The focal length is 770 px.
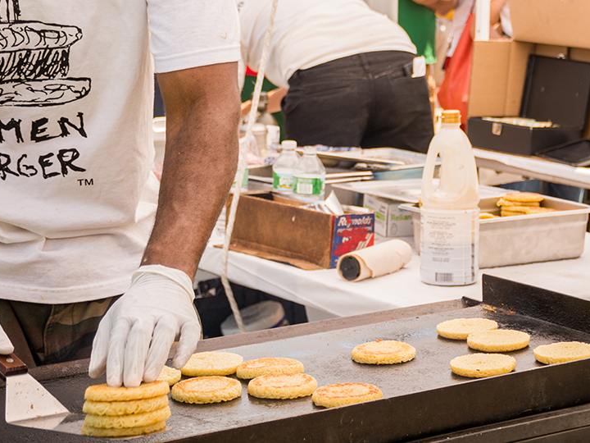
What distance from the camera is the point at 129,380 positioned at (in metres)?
1.15

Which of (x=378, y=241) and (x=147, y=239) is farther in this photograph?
(x=378, y=241)

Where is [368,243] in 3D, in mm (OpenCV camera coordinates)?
(228, 68, 2396)

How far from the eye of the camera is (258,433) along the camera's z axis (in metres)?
1.02

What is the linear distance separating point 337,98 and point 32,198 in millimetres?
2508

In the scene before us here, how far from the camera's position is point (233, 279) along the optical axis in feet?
8.20

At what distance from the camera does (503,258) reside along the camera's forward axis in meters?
2.31

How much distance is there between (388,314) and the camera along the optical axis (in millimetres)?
1810

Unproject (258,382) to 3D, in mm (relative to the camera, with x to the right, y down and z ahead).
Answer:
(-65, 287, 1364)

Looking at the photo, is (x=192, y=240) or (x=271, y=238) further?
(x=271, y=238)

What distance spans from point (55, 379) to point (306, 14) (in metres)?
2.90

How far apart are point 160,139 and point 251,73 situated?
2416 millimetres

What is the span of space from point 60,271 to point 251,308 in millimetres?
1673

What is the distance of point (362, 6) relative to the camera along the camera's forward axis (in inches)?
160

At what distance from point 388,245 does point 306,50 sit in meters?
1.87

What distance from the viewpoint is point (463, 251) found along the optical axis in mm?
2089

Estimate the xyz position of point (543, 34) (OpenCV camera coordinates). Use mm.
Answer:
(1316, -987, 4112)

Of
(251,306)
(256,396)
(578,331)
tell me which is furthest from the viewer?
(251,306)

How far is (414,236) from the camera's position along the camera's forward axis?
2506 mm

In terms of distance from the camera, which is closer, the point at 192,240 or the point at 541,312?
the point at 192,240

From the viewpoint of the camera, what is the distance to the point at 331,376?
144 cm

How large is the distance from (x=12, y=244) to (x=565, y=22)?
10.4 ft

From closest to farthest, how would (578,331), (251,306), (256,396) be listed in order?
(256,396) < (578,331) < (251,306)
